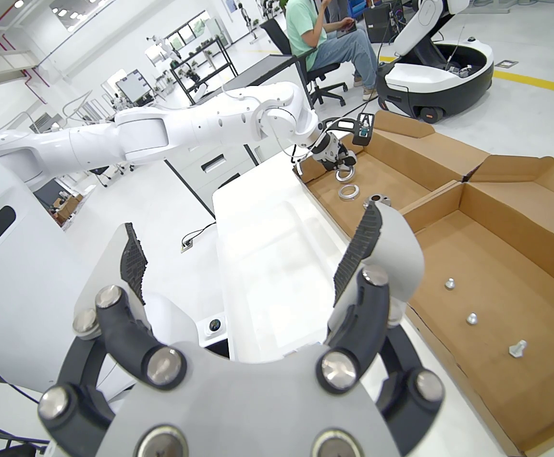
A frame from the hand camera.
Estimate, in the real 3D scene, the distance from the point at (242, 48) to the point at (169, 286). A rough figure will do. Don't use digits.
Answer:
Five hundred thirteen centimetres.
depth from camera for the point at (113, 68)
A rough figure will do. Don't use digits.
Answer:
Four hundred thirty-six centimetres.
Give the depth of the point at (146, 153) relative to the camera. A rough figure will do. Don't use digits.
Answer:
Forty-one centimetres.
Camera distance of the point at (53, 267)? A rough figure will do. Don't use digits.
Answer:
Thirty-three centimetres.
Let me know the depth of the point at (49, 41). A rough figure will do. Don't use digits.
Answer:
Three hundred seventy-seven centimetres.
